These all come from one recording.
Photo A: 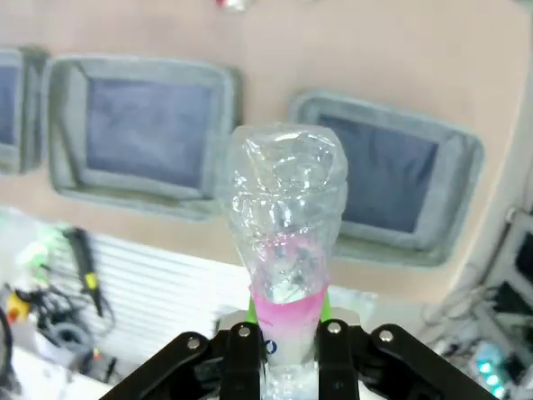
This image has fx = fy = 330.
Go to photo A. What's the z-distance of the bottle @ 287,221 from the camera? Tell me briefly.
10.6 cm or so.
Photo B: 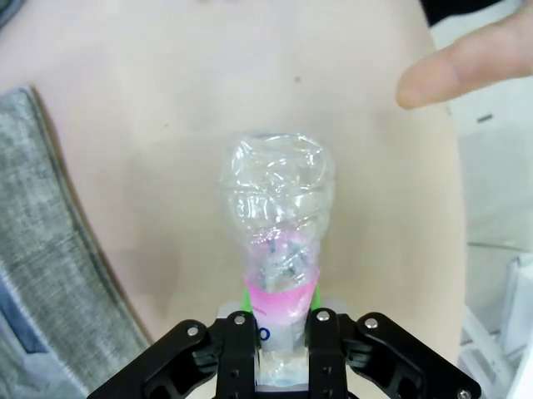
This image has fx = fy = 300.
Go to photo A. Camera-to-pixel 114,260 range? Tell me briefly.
Maybe 75.3 cm.
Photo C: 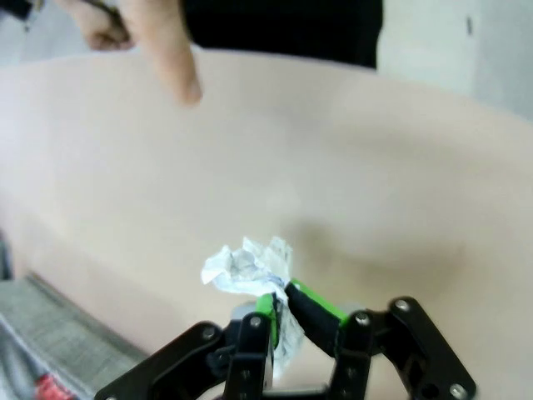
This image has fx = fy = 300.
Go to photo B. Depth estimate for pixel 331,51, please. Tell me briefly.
Approximately 16.5 cm.
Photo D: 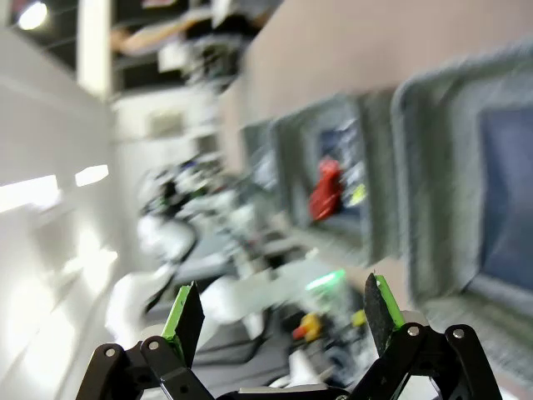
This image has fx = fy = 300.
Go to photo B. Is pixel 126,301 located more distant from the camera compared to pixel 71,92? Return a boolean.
true
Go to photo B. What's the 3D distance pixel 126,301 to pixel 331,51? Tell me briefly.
Somewhere around 23.6 cm.
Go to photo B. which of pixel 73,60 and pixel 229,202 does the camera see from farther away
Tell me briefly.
I'd go with pixel 73,60.
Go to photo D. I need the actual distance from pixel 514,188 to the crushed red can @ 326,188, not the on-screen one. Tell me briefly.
It's about 32.2 cm.
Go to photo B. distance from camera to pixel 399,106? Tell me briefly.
Roughly 17.1 cm.
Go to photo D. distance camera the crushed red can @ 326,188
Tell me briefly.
Approximately 50.5 cm.
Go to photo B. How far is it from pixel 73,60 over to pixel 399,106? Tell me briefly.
I'd say 22.8 cm.
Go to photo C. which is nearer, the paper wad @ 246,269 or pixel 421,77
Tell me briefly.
Going with the paper wad @ 246,269.
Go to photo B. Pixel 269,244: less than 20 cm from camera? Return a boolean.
true
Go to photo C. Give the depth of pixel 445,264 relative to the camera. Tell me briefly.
Depth: 16.6 cm.
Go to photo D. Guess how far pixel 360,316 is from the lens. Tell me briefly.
The depth is 77.8 cm.
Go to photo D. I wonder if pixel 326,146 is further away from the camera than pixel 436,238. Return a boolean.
true
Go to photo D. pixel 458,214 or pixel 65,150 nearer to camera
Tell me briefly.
Closer: pixel 458,214
